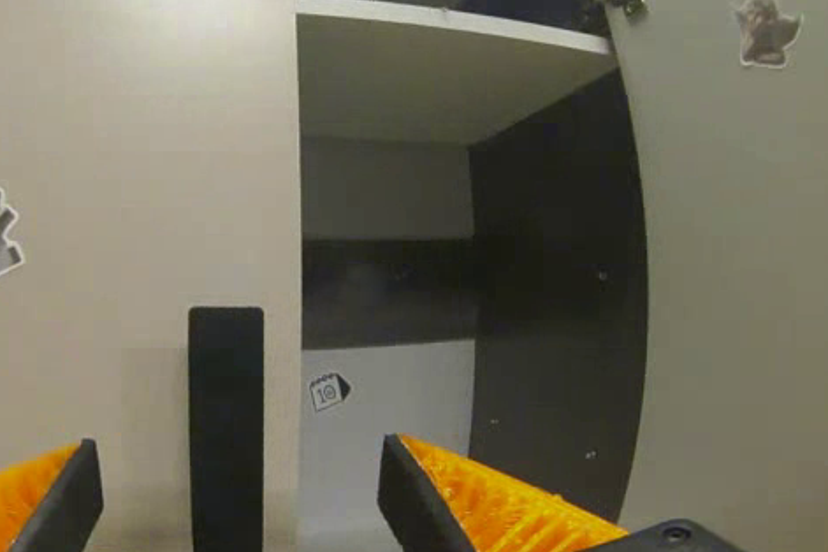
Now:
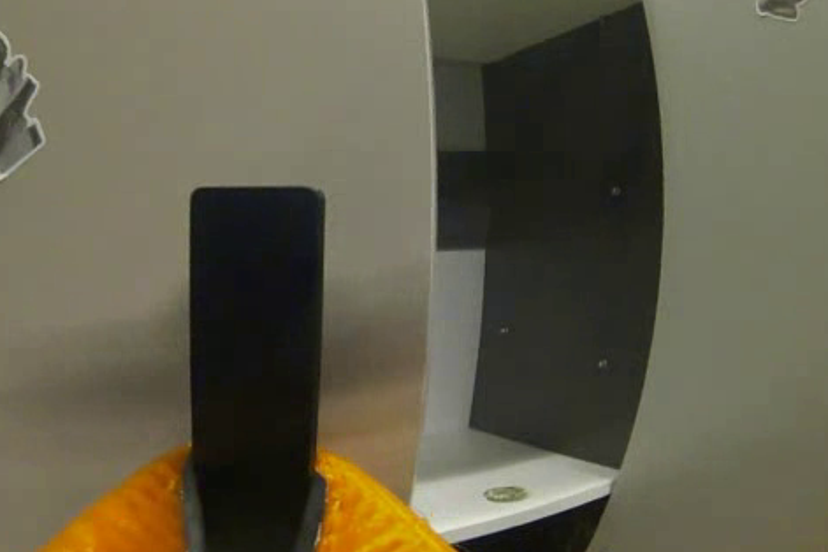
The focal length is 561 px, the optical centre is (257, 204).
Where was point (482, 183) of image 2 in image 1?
[472, 271]
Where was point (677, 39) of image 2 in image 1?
[657, 102]
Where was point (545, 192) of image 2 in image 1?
[532, 275]
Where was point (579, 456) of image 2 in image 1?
hidden
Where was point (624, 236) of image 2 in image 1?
[611, 321]
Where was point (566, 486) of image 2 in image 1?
out of view
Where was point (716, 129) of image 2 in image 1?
[703, 199]
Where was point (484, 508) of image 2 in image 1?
out of view
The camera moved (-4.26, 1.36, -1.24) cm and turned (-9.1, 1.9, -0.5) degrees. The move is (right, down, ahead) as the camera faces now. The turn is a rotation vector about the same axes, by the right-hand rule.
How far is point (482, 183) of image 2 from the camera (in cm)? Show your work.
Same point in image 1: (472, 271)
Lens distortion: too large to triangulate
Estimated depth ≈ 58.1 cm
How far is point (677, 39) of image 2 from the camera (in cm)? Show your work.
Same point in image 1: (657, 102)
Lens distortion: too large to triangulate
Estimated depth ≈ 28.9 cm
